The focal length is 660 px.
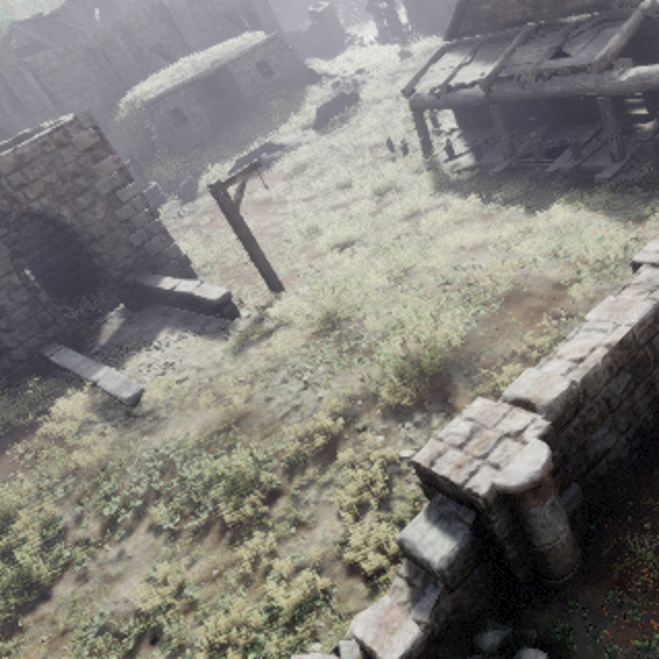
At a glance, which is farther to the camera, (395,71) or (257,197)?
(395,71)

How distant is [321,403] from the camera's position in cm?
1278

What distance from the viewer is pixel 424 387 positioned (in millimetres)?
12159

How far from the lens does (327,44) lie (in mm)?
46848

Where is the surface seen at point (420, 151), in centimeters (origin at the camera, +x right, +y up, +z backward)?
(365, 690, -2536)

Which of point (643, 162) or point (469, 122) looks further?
point (469, 122)

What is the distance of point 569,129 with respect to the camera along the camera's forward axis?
20.2m

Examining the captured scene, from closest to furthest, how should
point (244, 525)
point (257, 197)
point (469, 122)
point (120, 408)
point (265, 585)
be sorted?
point (265, 585) < point (244, 525) < point (120, 408) < point (469, 122) < point (257, 197)

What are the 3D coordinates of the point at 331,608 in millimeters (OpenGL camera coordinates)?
(87, -3757, -9035)

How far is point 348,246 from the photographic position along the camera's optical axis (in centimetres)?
2018

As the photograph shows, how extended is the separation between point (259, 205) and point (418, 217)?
8.60 m

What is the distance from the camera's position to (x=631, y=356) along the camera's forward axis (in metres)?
8.43

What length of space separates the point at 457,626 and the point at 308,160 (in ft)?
76.8

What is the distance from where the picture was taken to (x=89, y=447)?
14.0 meters

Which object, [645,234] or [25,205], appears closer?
[645,234]

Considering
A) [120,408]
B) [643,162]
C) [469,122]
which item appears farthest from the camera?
[469,122]

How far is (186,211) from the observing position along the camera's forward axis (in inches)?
1124

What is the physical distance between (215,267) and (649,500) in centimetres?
1654

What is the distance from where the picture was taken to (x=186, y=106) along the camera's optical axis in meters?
33.6

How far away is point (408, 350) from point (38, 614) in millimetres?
7525

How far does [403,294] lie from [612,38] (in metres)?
9.02

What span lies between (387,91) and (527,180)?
14.7 metres

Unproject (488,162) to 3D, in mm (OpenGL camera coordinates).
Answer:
(5341, 5548, -21284)
